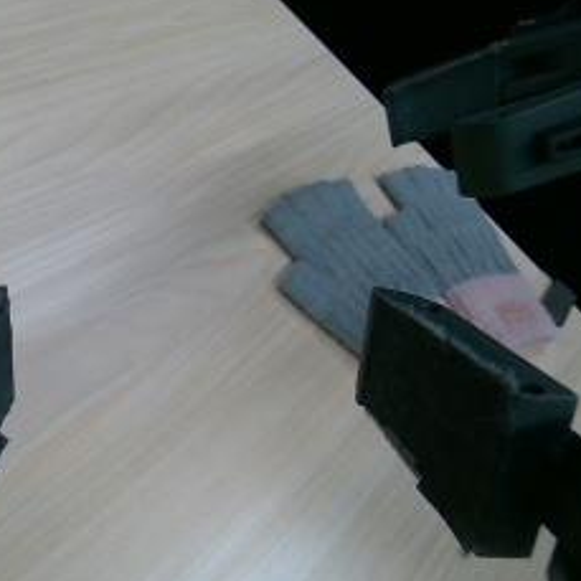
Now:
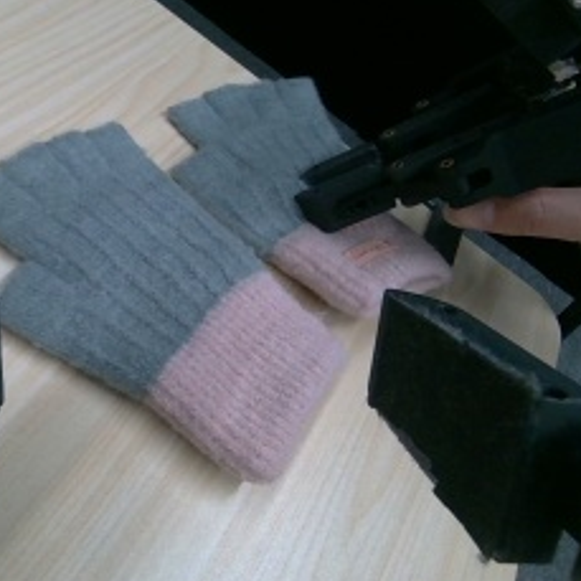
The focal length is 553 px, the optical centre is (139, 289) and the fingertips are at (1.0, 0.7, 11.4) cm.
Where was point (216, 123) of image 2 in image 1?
[412, 190]
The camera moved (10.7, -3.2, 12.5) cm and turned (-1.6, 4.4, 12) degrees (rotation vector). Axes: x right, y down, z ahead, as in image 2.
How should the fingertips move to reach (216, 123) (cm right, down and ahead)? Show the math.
Match in image 1: (412, 190)
Lens distortion: small
Without the rotation = (412, 190) rotated by (1.6, -4.4, -12) degrees = (336, 129)
Parallax in x = 336 − 216 = 120 px
Pixels from centre = 336 − 139 = 197 px
Depth = (focal length × move right − pixels from centre × move ahead) ÷ parallax = (553 × 10.7 − 197 × 12.5) ÷ 120 = (5917.1 − 2462.5) ÷ 120 = 3454.6 ÷ 120 = 28.8 cm
Right of the camera = (x − centre x) × depth ÷ focal length = (216 − 139) × 28.8 ÷ 553 = 4.0 cm
Down from the camera = (y − centre y) × depth ÷ focal length = (123 − 289) × 28.8 ÷ 553 = -8.6 cm
Offset = (right, down, depth) − fingertips = (4.0, -8.6, 28.8) − (1.0, 0.7, 11.4) = (3.0, -9.3, 17.4) cm
Between the fingers? no
